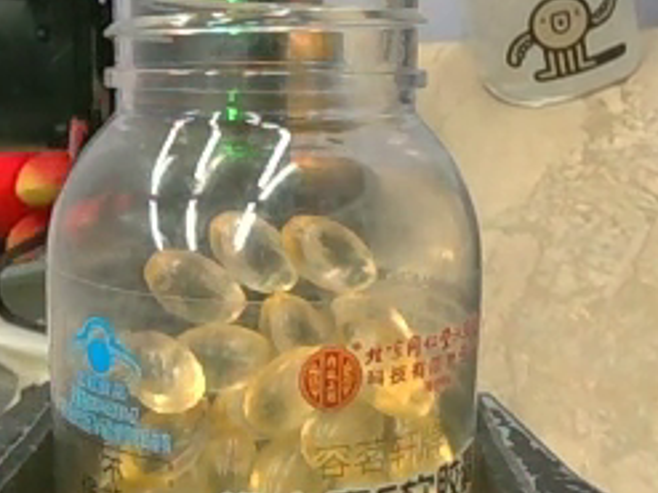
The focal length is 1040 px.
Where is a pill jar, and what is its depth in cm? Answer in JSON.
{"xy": [262, 262], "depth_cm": 10.6}
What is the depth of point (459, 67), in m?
0.717
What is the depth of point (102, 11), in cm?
28.6
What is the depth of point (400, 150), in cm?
11.3
